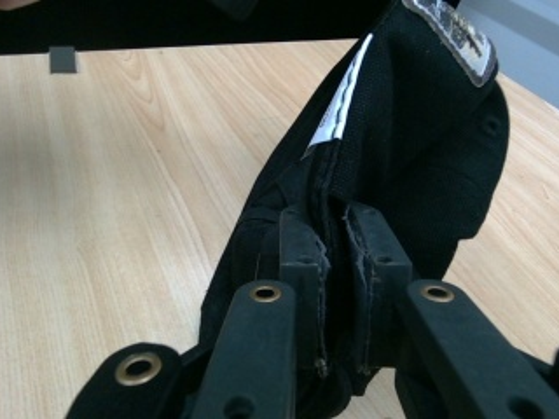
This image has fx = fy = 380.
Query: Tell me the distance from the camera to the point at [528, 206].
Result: I'd estimate 30.9 cm.
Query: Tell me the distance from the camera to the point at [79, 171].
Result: I'd estimate 25.9 cm.
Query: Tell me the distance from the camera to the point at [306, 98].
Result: I'd estimate 37.3 cm.
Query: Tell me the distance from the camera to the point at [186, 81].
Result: I'd estimate 36.1 cm.
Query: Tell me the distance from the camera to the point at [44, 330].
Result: I'd estimate 18.3 cm.
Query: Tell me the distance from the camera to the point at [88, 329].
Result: I'd estimate 18.7 cm.
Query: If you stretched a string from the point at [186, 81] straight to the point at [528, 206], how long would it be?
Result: Around 32.4 cm, point to point.
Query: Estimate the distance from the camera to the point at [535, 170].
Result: 35.1 cm, roughly.
